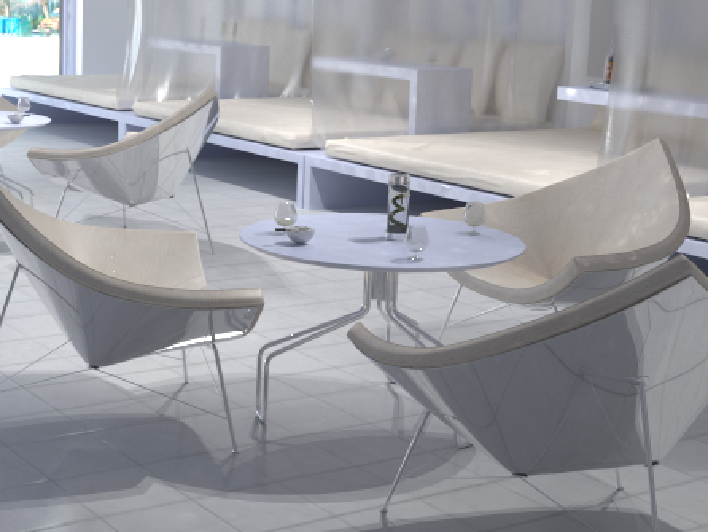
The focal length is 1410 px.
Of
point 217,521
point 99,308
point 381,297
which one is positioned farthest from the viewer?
point 381,297

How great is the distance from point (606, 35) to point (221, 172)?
101 inches

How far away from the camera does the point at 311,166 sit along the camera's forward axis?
768cm

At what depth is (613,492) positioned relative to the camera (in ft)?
12.1

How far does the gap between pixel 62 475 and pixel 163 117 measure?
559 cm

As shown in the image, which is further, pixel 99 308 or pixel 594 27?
pixel 594 27

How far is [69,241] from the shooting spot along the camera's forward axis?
167 inches

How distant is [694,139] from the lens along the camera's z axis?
6.26m

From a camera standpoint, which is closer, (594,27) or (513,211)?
(513,211)

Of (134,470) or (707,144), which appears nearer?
(134,470)

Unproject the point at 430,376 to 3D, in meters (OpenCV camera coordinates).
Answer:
(0.16, 0.23, 3.03)

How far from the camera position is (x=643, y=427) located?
3001mm

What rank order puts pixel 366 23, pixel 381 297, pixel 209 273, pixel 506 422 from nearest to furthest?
pixel 506 422 → pixel 381 297 → pixel 209 273 → pixel 366 23

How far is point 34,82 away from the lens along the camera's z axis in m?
10.7

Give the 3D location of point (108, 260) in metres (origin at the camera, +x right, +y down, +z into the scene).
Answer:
(-0.75, -0.02, 4.29)

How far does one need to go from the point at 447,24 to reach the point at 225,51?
2195 millimetres

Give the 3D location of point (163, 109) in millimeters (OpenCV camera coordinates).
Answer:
(-1229, -1008, 8985)

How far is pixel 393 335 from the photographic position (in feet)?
16.9

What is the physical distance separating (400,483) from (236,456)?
46 cm

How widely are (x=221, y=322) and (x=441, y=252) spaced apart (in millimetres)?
660

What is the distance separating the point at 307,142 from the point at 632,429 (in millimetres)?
4918

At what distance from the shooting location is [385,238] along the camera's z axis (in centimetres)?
410

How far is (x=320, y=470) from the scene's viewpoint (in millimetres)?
3738
